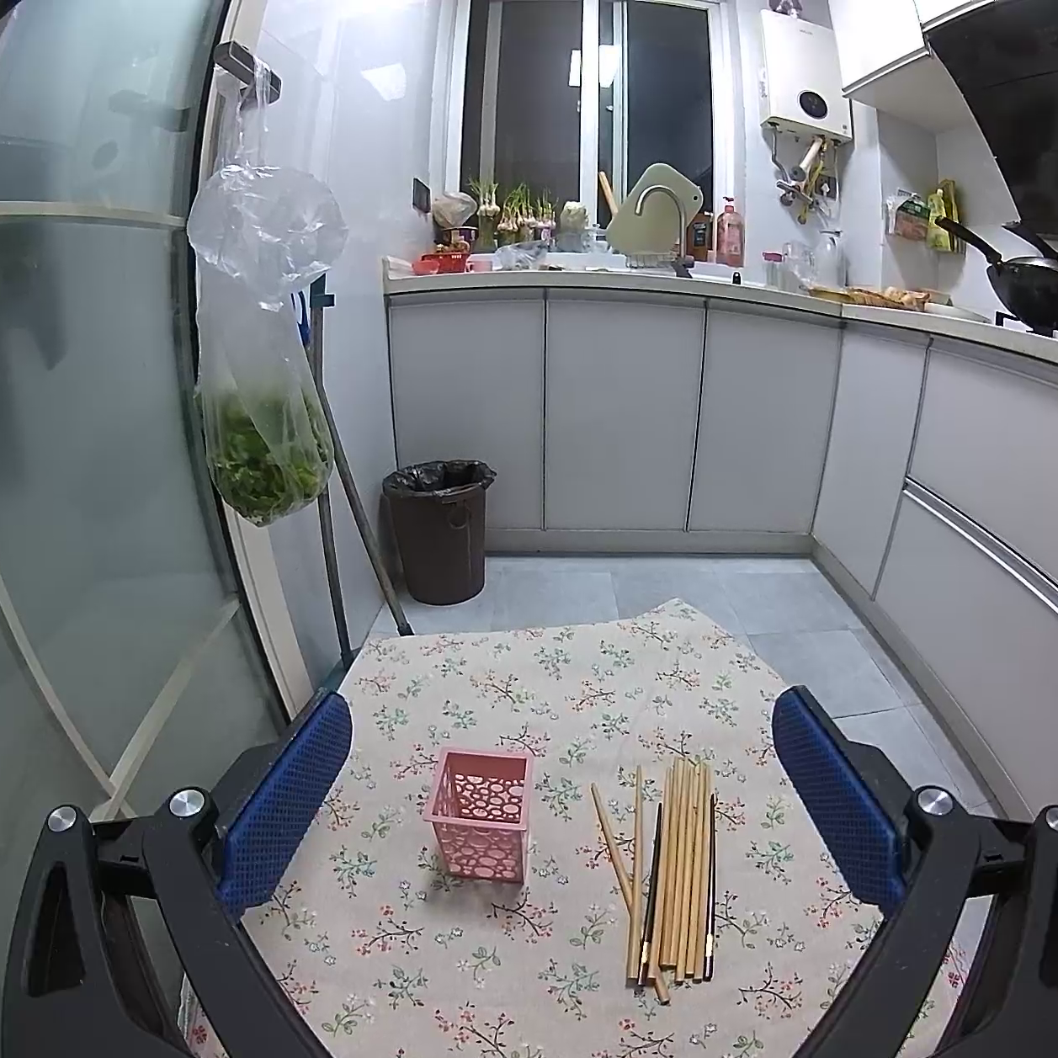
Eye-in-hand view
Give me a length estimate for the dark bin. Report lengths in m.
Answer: In real life, the dark bin is about 0.37 m long.
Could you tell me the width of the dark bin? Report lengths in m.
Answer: Edge to edge, the dark bin spans 0.22 m.
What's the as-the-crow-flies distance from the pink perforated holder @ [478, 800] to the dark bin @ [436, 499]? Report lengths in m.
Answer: Taking depth into account, the pink perforated holder @ [478, 800] and the dark bin @ [436, 499] are 0.80 m apart.
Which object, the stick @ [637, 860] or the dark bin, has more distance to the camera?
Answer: For the stick @ [637, 860] versus the dark bin, the deeper object is the dark bin.
